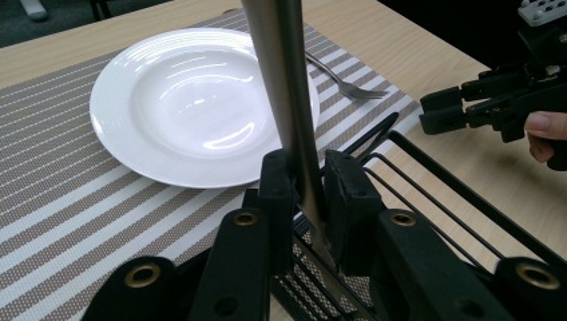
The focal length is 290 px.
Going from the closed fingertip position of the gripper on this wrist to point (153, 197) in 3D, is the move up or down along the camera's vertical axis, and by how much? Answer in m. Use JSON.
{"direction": "down", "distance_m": 0.024}

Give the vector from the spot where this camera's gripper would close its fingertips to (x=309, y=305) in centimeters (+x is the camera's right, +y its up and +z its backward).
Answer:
(0.9, -9.8, -9.7)

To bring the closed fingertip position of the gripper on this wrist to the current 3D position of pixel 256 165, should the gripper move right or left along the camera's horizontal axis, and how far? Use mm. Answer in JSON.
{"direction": "left", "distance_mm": 33}

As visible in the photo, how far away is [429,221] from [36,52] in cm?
45.4

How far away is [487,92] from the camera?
302 millimetres

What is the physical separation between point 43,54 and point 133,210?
235mm

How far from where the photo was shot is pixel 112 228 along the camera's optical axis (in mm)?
230

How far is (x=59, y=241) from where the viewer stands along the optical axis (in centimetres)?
21.8

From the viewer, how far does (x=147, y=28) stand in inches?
14.86

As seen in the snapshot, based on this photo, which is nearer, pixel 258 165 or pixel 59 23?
pixel 258 165

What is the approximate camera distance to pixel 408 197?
288mm

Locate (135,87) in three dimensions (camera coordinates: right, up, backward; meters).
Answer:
(-0.144, 0.071, -0.282)

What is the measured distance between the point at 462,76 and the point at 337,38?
18.9 cm

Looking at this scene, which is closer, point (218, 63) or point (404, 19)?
point (218, 63)

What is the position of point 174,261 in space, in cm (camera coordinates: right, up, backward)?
(-8.4, -7.8, -22.3)

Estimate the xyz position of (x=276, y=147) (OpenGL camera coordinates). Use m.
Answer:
(-0.007, 0.012, -0.263)

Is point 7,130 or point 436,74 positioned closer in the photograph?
point 7,130

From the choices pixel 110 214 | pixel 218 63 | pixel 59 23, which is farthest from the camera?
pixel 59 23

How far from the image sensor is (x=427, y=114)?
0.297 metres

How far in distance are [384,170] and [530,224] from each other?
0.153 meters

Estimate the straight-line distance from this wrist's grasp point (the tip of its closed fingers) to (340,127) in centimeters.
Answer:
22.5

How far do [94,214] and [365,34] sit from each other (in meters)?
0.423

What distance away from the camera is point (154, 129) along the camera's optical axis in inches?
10.74

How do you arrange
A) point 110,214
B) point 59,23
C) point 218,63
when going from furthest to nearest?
1. point 59,23
2. point 218,63
3. point 110,214

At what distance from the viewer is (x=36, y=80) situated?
303mm

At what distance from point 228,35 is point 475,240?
1.098 ft

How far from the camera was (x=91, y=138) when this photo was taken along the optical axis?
0.894 feet
